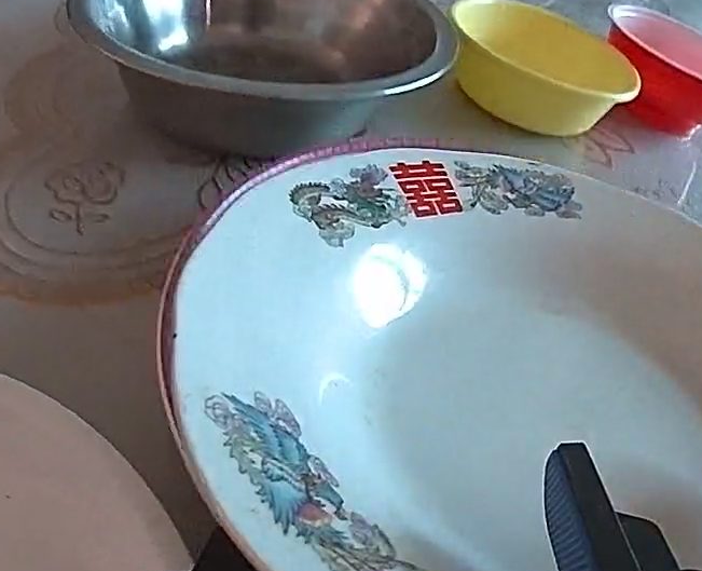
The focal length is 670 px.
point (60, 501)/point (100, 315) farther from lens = point (100, 315)
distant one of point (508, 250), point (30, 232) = point (30, 232)
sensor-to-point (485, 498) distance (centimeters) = 13.8
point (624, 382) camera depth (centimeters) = 17.4
